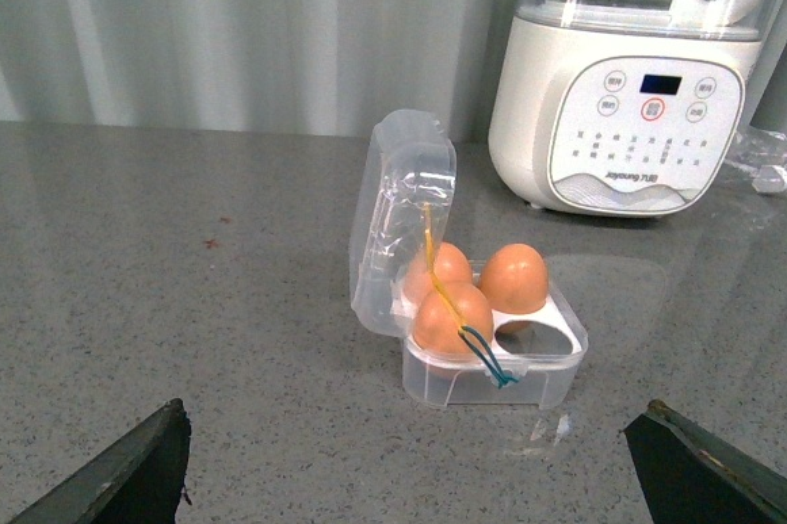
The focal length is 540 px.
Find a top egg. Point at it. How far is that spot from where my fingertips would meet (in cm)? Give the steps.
Where the fingertips would meet: pixel (408, 420), depth ≈ 10.2 cm
Top egg: pixel (514, 280), depth ≈ 31.1 cm
Forward = object depth - fingertip depth = 31.1 - 10.2 = 20.9 cm
Right of the fingertips ≈ 7.9 cm
Down from the fingertips ≈ -3.6 cm
Total distance = √(forward² + right² + down²) = √(20.9² + 7.9² + (-3.6)²) = 22.6 cm
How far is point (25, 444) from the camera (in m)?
0.256
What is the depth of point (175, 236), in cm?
45.8
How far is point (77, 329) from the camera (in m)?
0.336
